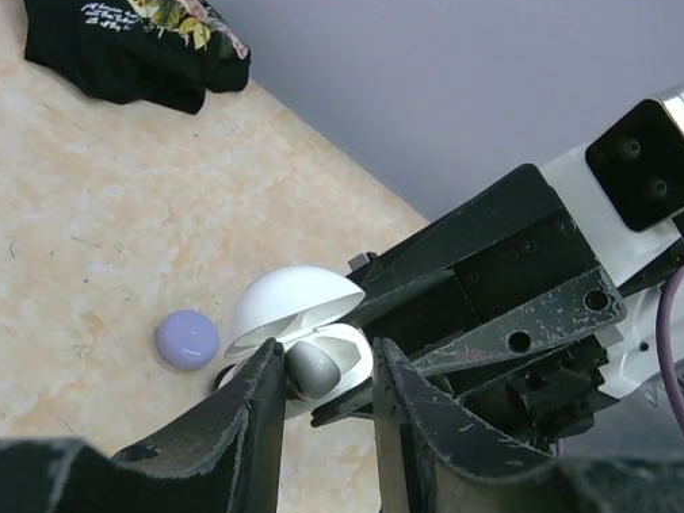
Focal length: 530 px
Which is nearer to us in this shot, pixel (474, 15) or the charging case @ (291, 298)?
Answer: The charging case @ (291, 298) sits closer.
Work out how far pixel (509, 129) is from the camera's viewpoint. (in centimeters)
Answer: 68.5 cm or so.
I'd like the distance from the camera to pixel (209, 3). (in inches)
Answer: 29.1 in from the camera.
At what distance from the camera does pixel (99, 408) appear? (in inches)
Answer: Roughly 14.3 in.
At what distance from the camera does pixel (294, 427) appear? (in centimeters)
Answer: About 43.4 cm from the camera.
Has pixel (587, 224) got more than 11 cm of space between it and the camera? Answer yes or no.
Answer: yes
